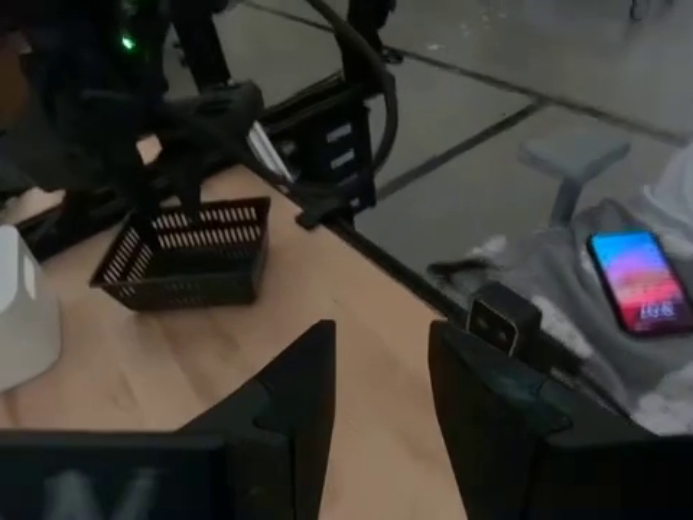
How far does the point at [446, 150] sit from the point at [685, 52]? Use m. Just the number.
1.58
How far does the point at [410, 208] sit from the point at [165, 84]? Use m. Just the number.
1.70
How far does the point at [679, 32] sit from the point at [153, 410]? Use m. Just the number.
3.58
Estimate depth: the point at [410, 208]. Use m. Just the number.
1.96
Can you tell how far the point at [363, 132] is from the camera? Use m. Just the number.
0.77
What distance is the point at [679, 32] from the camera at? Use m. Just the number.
2.80
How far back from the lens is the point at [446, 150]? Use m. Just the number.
2.24
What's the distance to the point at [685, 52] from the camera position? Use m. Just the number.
2.59
